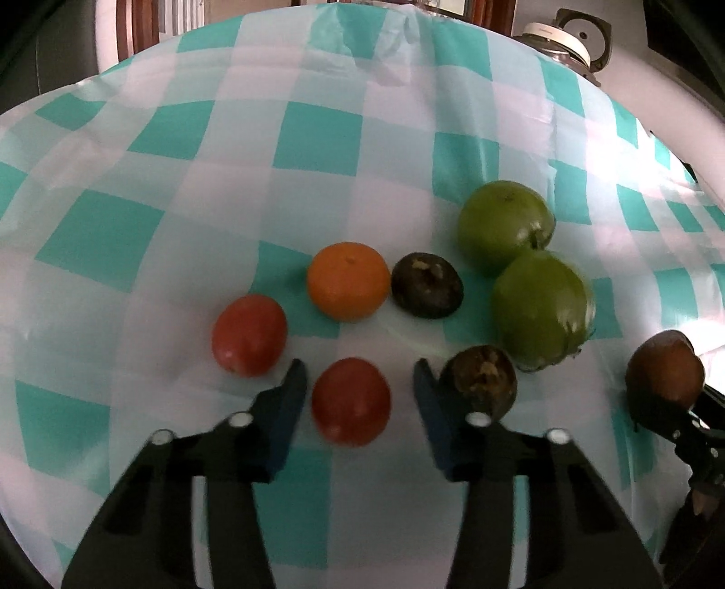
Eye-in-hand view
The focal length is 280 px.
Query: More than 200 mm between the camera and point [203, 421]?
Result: No
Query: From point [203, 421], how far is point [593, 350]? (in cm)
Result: ~24.0 cm
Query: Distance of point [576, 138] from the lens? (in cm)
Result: Somewhere near 16.8 cm.
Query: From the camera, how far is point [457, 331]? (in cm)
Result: About 14.9 cm from the camera.
